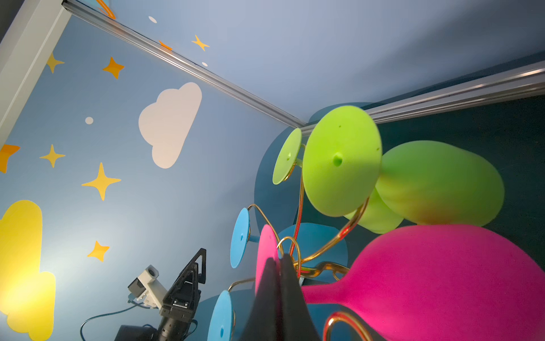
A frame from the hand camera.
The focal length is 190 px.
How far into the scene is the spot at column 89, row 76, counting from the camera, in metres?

Estimated at 0.606 metres.

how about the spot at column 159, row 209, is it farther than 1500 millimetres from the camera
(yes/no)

No

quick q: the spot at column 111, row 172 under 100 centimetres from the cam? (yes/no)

Yes

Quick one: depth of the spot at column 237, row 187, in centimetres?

Somewhere near 77.7 centimetres.

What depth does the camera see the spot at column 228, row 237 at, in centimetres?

About 76.8 centimetres.

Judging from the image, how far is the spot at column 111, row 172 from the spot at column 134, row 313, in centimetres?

About 45.8 centimetres, straight-line.

